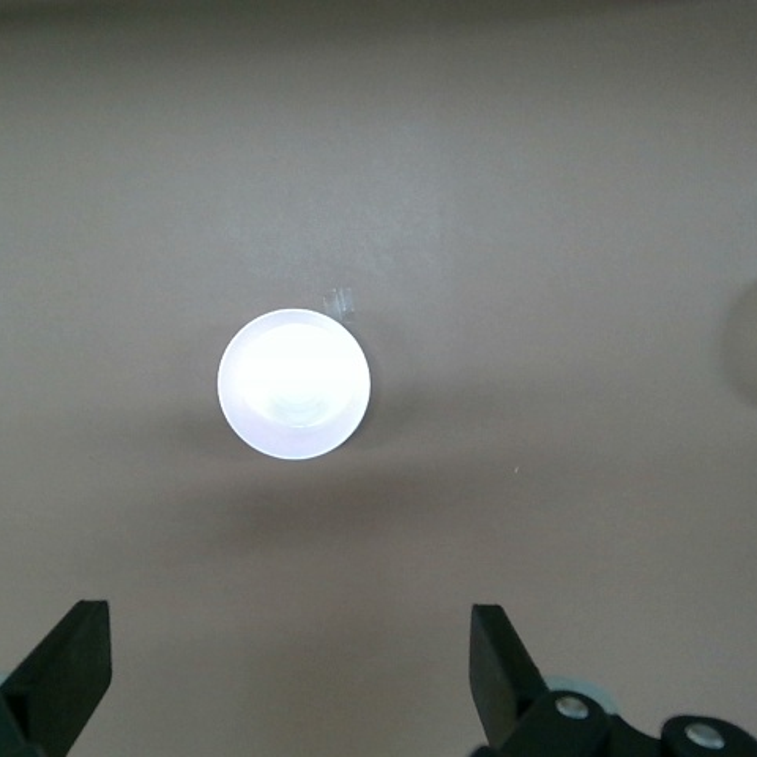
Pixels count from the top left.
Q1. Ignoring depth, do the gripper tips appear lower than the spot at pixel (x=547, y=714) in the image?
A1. No.

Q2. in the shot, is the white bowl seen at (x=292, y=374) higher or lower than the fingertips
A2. In the shot, the white bowl seen at (x=292, y=374) appears higher than the fingertips.

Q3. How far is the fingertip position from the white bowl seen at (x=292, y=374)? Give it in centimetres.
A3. The separation between the fingertips and the white bowl seen at (x=292, y=374) measures 36.6 cm.

